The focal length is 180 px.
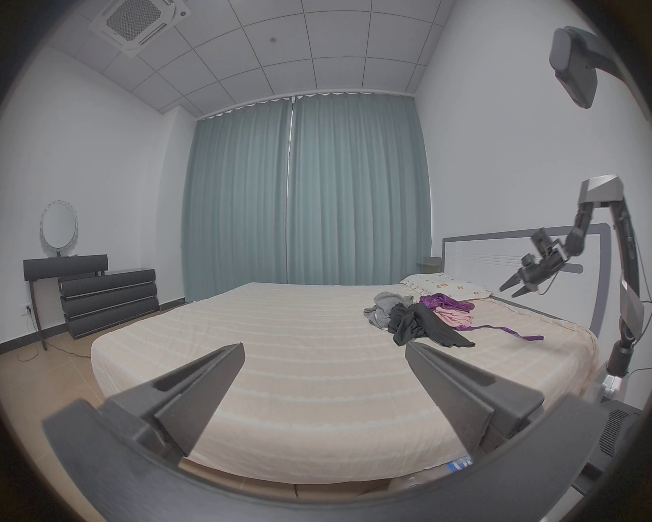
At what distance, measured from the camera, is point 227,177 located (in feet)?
6.562

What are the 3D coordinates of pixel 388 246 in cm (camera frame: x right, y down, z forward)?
(70.9, -16.4, 191.5)

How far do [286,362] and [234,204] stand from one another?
2121 millimetres

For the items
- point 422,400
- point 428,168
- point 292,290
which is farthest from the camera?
point 428,168

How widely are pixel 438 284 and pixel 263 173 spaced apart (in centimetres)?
216.0

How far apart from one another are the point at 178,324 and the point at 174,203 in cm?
221.9

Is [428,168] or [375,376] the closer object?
[375,376]

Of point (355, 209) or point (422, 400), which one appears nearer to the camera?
point (422, 400)

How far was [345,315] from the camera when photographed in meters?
0.850

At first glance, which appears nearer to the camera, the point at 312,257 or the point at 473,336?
the point at 473,336

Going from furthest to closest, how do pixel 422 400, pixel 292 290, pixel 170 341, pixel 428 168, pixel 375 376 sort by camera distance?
1. pixel 428 168
2. pixel 292 290
3. pixel 170 341
4. pixel 375 376
5. pixel 422 400

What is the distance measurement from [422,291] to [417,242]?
3.006 feet

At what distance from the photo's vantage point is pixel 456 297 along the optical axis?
94.9 centimetres

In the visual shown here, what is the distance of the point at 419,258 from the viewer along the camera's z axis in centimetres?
193.4

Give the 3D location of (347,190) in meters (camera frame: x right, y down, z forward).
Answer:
(0.255, -0.804, 1.904)

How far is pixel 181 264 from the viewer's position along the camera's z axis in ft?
6.965

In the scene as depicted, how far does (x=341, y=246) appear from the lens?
6.404 feet

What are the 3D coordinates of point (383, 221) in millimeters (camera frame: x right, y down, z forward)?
(658, -443, 1901)

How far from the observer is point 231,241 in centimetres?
204.6

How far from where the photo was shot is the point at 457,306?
677 mm

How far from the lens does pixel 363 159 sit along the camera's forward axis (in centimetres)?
186.6

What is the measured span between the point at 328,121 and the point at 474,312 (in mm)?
2447

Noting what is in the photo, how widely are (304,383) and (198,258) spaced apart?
2447 mm
